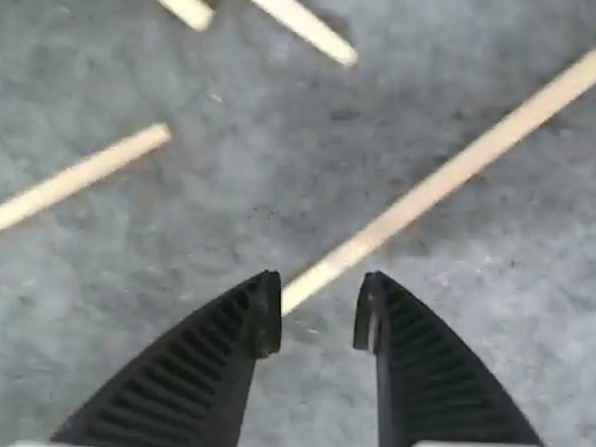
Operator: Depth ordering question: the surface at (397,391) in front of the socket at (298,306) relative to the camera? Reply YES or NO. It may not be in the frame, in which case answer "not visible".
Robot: not visible
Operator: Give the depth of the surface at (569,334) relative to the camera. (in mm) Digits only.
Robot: 140
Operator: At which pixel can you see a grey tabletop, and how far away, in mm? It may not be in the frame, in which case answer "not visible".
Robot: (549,310), 138mm
